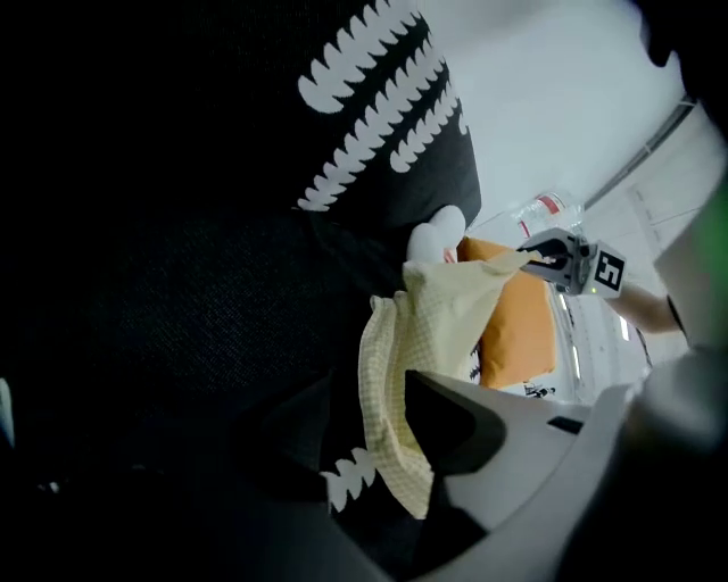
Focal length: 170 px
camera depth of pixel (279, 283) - 15 centimetres
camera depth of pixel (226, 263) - 12 centimetres
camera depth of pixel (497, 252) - 51 centimetres
